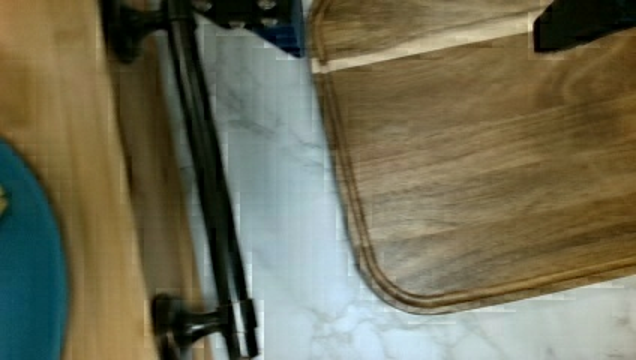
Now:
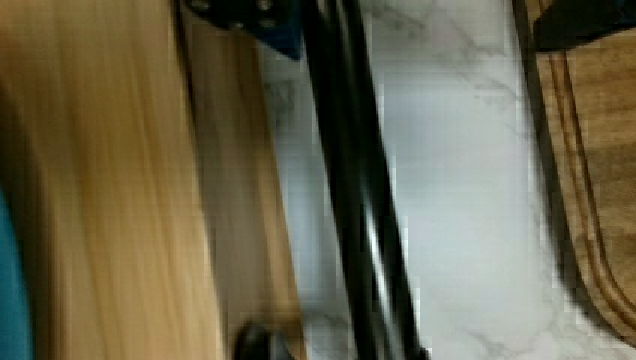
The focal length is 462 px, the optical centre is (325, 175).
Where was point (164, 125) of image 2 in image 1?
[116, 194]
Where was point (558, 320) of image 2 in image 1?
[358, 297]
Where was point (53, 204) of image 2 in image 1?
[67, 231]
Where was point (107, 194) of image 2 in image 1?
[91, 225]
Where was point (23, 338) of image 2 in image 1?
[61, 277]
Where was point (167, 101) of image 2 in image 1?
[118, 184]
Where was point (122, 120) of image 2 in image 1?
[98, 193]
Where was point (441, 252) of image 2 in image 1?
[289, 262]
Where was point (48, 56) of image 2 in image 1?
[65, 168]
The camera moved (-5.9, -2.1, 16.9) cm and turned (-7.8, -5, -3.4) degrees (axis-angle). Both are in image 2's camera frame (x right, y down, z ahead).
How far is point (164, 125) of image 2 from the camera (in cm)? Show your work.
In image 1: (116, 194)
Lens distortion: small
Without the rotation = (116, 194) rotated by (7.8, 5, 3.4) degrees = (163, 120)
Disparity in y = 120 - 125 = -5 px, too small to triangulate
Estimated depth ~ 11.7 cm
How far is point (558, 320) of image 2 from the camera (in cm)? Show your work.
In image 1: (358, 297)
Lens distortion: small
Without the rotation = (358, 297) rotated by (7.8, 5, 3.4) degrees = (392, 235)
Disparity in x = 392 - 558 = -166 px
Pixels from centre = 392 - 325 = 67 px
Depth = (focal length * move right - pixels from centre * move ahead) / disparity = (462 * (-5.9) - 67 * 16.9) / (-166) = (-2725.8 - 1132.3) / (-166) = -3858.1 / (-166) = 23.2 cm
